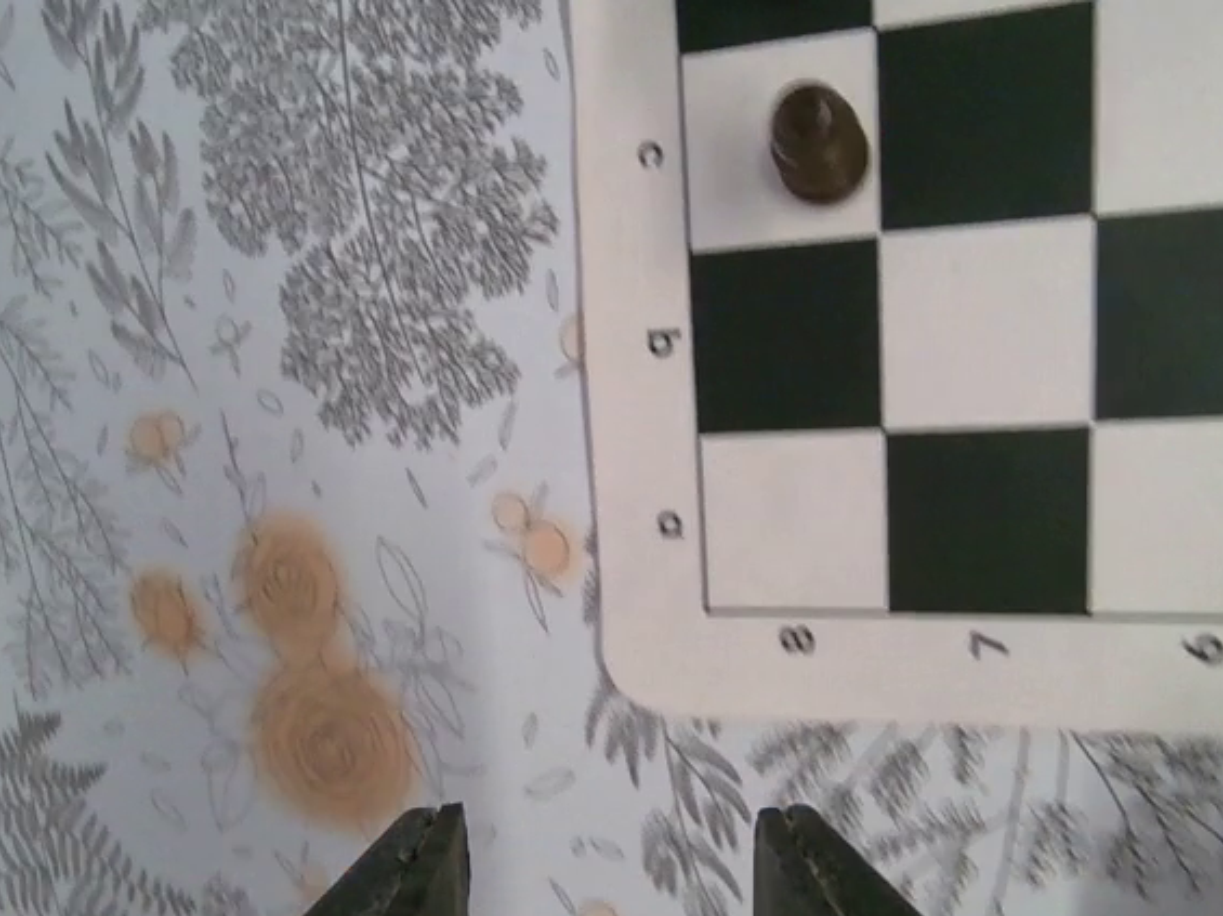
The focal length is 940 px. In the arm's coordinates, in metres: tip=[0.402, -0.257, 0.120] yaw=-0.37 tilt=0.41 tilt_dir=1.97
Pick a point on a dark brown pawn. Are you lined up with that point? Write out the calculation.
Dark brown pawn: pixel (819, 139)
Going straight down, the gripper lands at: (755, 608)
Error right in the picture ≈ 0.014 m
Error up in the picture ≈ 0.087 m
Picture right, in the arm's axes = (cos(yaw), sin(yaw)) = (cos(-0.37), sin(-0.37)) = (0.932, -0.362)
Picture up, in the arm's axes = (-sin(yaw), cos(yaw)) = (0.362, 0.932)
Move = error right × picture right + error up × picture up = 0.014 × (0.932, -0.362) + 0.087 × (0.362, 0.932) = (0.045, 0.076) m
Target = tip + move = (0.402, -0.257) + (0.045, 0.076) = (0.447, -0.181) m
Distance to move = √(0.045² + 0.076²) = 0.088 m
Lined up (within 0.02 m)? 0.088 ≥ 0.02, so no
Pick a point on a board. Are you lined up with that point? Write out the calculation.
Board: pixel (1048, 406)
Going straight down, the gripper lands at: (755, 608)
Error right in the picture ≈ 0.054 m
Error up in the picture ≈ 0.041 m
Picture right, in the arm's axes = (cos(yaw), sin(yaw)) = (cos(-0.37), sin(-0.37)) = (0.932, -0.362)
Picture up, in the arm's axes = (-sin(yaw), cos(yaw)) = (0.362, 0.932)
Move = error right × picture right + error up × picture up = 0.054 × (0.932, -0.362) + 0.041 × (0.362, 0.932) = (0.065, 0.019) m
Target = tip + move = (0.402, -0.257) + (0.065, 0.019) = (0.467, -0.238) m
Distance to move = √(0.065² + 0.019²) = 0.068 m
Lined up (within 0.02 m)? 0.068 ≥ 0.02, so no
